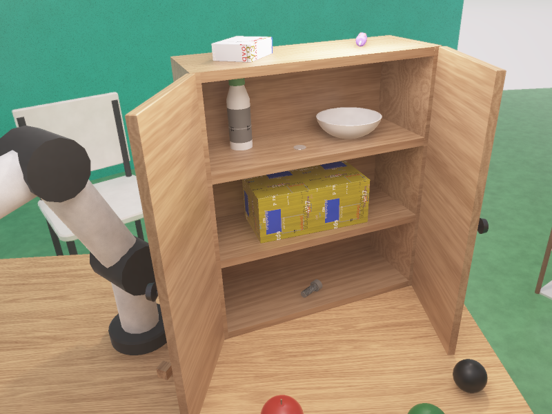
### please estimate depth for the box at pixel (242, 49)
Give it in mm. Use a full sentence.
From where the picture was taken, the box at pixel (242, 49) is about 781 millimetres away.

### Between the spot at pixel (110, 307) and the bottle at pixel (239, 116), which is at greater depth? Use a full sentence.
Of the spot at pixel (110, 307) and the bottle at pixel (239, 116), the one with the larger depth is the spot at pixel (110, 307).

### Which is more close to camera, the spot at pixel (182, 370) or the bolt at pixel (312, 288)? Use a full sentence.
Of the spot at pixel (182, 370) and the bolt at pixel (312, 288), nearest the camera position is the spot at pixel (182, 370).

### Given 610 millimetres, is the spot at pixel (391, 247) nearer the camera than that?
No.

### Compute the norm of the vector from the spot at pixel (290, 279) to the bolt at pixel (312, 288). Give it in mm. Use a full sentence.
The spot at pixel (290, 279) and the bolt at pixel (312, 288) are 79 millimetres apart.

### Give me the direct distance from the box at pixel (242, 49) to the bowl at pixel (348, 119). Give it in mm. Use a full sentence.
The Euclidean distance from the box at pixel (242, 49) to the bowl at pixel (348, 119) measures 323 millimetres.

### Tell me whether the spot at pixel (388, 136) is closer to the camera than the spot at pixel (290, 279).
Yes.

